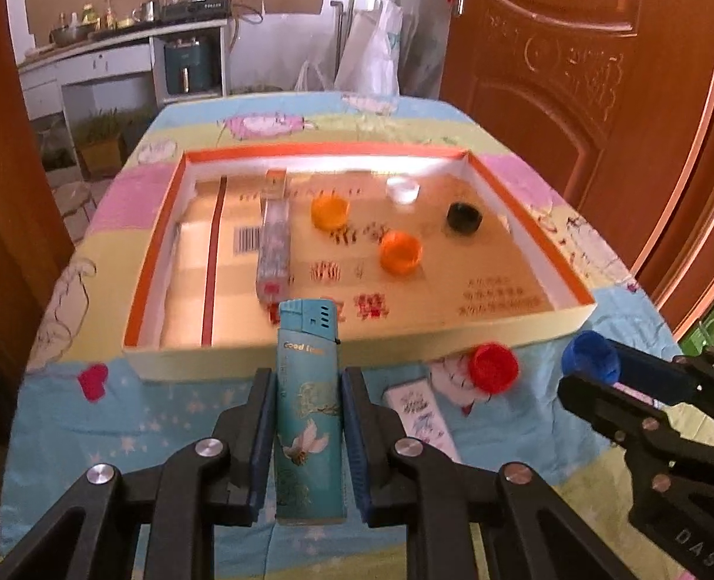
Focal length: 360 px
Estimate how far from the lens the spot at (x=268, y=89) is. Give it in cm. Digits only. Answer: 176.8
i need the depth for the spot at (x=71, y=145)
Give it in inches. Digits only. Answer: 51.3
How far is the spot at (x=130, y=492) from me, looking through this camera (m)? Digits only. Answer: 0.060
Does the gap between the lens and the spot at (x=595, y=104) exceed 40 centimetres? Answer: Yes.
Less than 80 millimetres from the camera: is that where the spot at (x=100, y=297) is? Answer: No.
